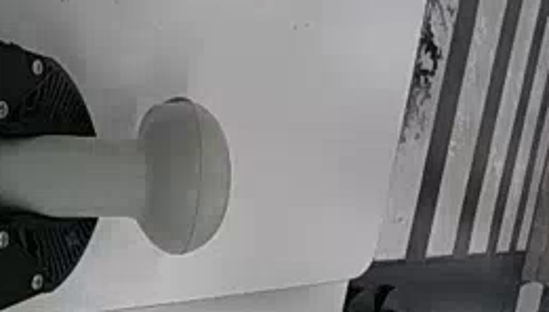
Estimate how far from the lens the surface at (425, 45) is. [m]
2.43

how far is it the surface at (133, 304) to the surface at (459, 72)
[m]
2.90

Depth reading at the surface at (463, 138), in m?
3.12

